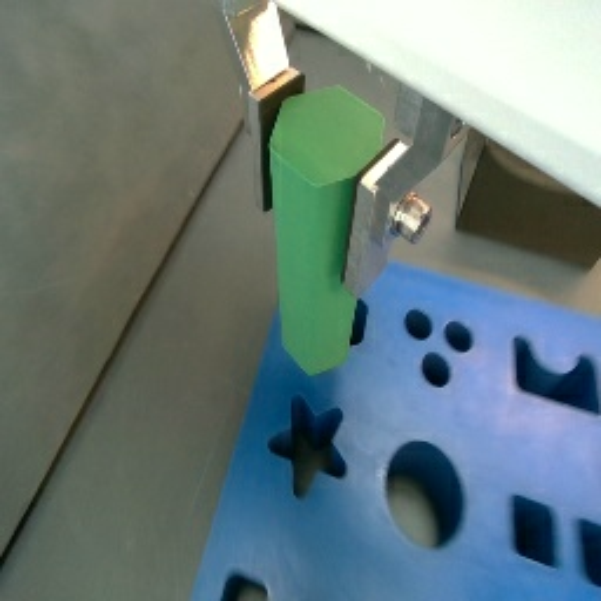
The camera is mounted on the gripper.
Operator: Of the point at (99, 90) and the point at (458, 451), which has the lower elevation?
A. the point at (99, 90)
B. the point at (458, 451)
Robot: B
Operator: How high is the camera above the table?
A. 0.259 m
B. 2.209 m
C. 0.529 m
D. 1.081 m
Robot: A
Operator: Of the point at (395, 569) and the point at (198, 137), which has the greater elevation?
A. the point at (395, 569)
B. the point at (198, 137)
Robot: A
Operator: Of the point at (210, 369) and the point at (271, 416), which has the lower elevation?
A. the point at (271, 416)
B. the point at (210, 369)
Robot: B
